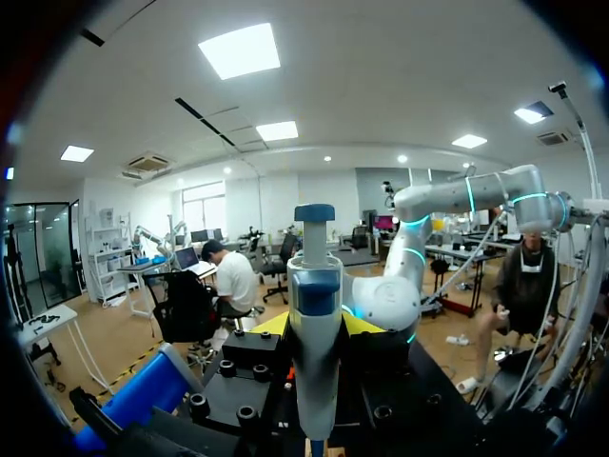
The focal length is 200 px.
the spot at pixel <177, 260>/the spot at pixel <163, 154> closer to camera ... spot at pixel <177, 260>
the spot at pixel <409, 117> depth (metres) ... 2.38
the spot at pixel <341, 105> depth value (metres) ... 2.18
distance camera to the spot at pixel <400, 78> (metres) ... 1.49
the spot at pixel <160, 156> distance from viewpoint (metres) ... 2.67
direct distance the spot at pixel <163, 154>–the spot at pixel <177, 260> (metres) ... 2.30
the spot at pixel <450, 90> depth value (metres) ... 1.47
